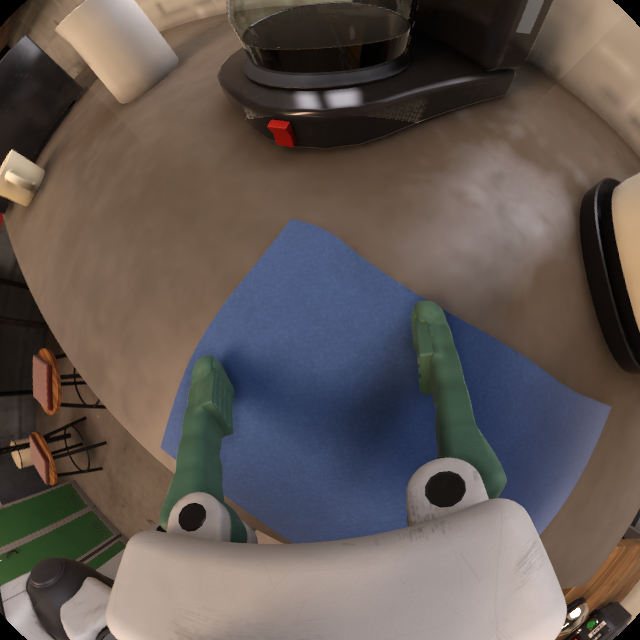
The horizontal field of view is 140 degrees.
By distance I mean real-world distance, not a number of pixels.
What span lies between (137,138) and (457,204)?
1.036ft

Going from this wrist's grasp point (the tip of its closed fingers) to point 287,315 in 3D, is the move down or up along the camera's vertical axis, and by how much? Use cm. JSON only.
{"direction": "up", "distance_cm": 1.9}

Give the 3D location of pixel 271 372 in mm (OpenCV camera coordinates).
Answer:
(-27, 29, 143)

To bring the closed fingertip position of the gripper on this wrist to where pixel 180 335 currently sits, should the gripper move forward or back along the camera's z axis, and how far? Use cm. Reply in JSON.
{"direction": "forward", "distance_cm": 1.8}

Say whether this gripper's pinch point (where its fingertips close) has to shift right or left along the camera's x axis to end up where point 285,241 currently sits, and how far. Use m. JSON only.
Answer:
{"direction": "left", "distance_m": 0.018}

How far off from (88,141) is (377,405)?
490 mm

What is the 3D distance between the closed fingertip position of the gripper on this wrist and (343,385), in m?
0.024

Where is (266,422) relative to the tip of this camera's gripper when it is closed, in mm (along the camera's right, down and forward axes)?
(-28, 42, 5)

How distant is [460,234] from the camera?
5.45 inches

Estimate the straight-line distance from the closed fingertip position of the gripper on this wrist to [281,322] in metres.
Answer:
0.026

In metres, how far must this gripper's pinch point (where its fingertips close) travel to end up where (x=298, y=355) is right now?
0.012

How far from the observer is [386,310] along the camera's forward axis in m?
0.138

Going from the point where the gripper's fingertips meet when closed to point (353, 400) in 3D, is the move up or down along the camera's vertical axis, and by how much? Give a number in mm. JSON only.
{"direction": "down", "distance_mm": 26}

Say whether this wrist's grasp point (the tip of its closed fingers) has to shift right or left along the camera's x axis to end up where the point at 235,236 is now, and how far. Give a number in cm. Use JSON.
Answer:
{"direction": "left", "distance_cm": 5.1}

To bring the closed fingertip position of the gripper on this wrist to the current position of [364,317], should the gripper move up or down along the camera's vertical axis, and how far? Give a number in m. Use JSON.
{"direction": "up", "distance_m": 0.018}

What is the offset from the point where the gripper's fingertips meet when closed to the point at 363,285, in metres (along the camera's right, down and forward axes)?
(0.026, -0.036, 0.006)

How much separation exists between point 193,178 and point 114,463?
1821mm

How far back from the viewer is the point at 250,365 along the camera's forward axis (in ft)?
0.473

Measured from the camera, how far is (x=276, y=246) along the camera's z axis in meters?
0.149

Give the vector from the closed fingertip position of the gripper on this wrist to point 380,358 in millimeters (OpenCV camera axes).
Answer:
(35, 4, 2)
